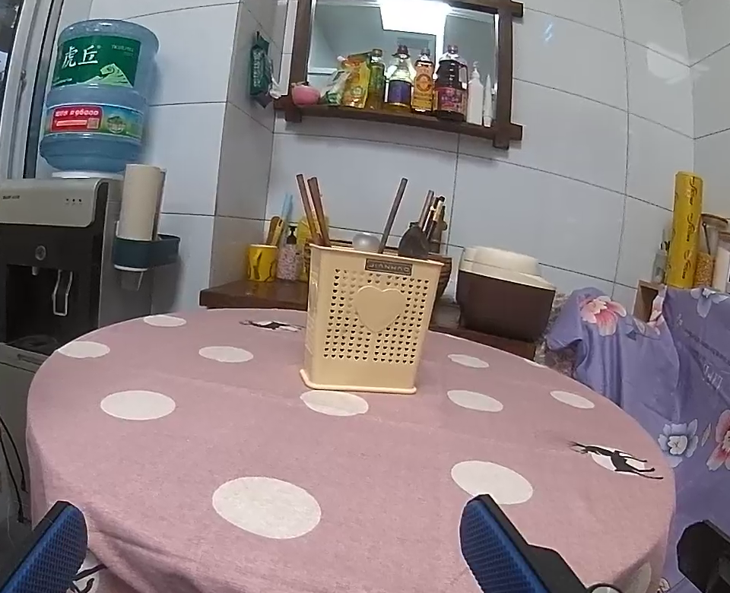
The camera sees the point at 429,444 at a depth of 41.1 centimeters.
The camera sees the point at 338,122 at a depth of 147.1 centimeters.
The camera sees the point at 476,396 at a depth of 57.5 centimeters.
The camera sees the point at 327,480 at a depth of 31.9 centimeters.
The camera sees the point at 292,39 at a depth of 142.7 centimeters.
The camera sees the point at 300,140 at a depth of 148.9 centimeters.
